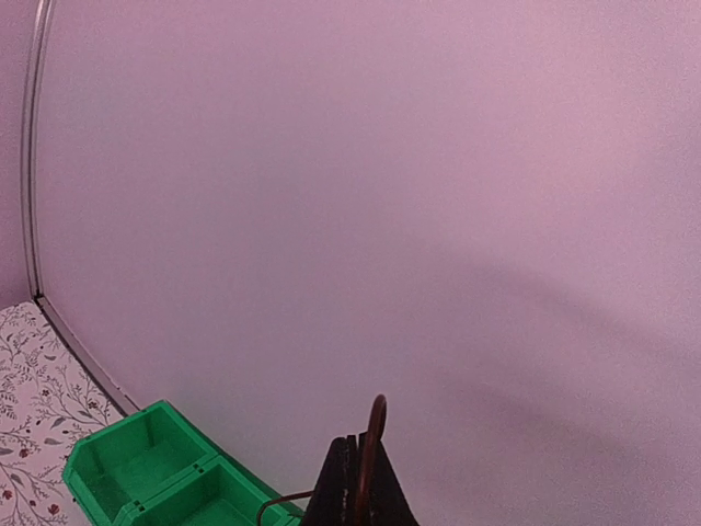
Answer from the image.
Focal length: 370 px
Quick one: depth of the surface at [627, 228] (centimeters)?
The surface at [627, 228] is at a depth of 17.5 cm.
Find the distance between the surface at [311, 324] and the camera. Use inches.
The estimated depth of the surface at [311, 324] from the camera is 11.6 in.
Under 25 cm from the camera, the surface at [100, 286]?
No
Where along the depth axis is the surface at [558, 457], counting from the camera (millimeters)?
Along the camera's viewing axis, the surface at [558, 457] is 221 mm out.
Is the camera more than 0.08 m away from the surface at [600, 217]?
Yes
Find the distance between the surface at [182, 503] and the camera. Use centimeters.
The camera is separated from the surface at [182, 503] by 34.2 cm.
